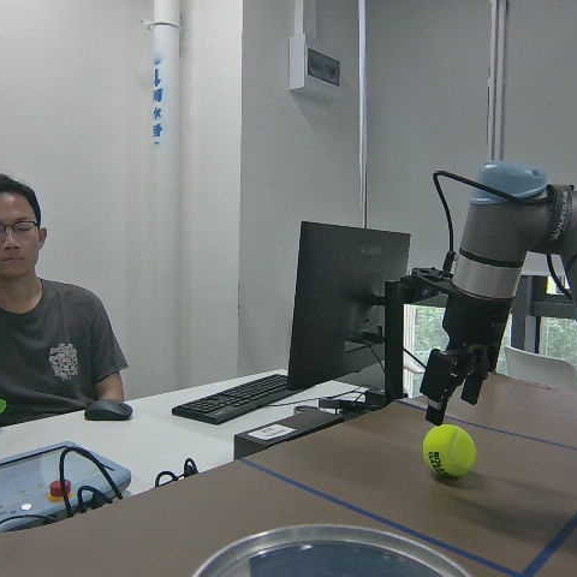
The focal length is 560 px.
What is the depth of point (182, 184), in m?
2.587
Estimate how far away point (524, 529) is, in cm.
60.3
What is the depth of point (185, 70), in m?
2.549
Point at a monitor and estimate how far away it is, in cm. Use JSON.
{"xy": [346, 263], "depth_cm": 114.4}
